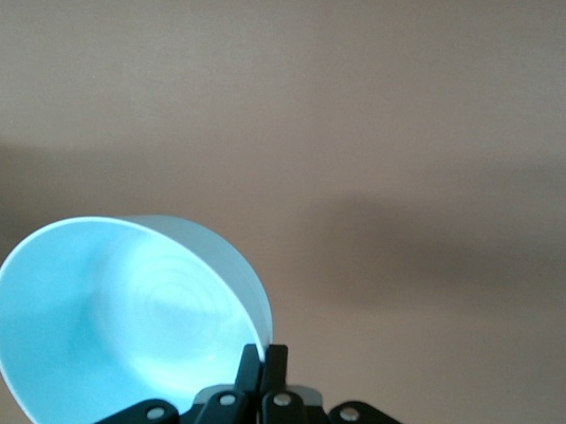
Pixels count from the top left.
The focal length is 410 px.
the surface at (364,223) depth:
43.9 cm
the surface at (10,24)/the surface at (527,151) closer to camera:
the surface at (527,151)
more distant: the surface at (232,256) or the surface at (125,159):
the surface at (125,159)
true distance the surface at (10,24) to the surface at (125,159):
18.7 cm
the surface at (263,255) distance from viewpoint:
46.9 cm
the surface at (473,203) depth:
41.3 cm
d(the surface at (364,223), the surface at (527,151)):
17.4 cm
